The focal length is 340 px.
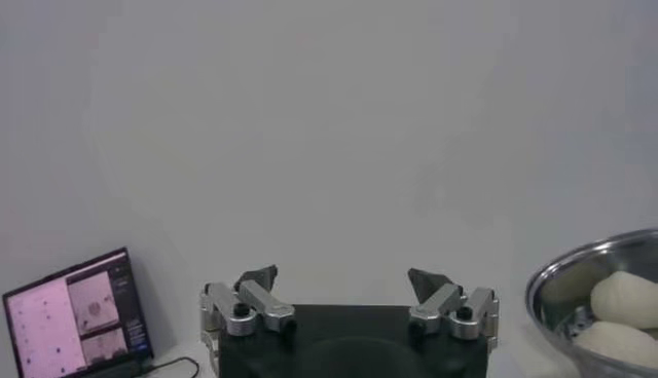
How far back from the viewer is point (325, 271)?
2.379 feet

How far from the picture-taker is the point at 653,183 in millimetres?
604

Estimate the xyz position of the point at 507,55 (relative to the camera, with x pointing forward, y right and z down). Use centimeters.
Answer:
(63.3, 33.5, -26.1)

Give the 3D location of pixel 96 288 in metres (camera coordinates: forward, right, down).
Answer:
(0.791, -0.548, 0.220)

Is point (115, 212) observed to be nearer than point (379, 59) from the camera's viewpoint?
No

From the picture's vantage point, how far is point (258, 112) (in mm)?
736

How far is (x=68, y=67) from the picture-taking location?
2.695 ft

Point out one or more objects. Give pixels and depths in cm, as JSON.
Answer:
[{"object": "laptop screen", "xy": [73, 325], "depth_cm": 79.8}]

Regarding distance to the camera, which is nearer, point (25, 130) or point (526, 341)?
point (526, 341)

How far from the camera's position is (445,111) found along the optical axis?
26.10 inches

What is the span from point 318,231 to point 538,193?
0.437 metres

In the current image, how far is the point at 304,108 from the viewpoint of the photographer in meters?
0.716

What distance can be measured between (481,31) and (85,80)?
0.897 m

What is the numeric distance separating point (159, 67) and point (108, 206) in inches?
14.09

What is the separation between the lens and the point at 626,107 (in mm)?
601

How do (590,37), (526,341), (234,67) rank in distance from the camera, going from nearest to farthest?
1. (526,341)
2. (590,37)
3. (234,67)

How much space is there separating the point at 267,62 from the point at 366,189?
1.130ft

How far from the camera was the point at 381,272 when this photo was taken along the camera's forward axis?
0.703 metres
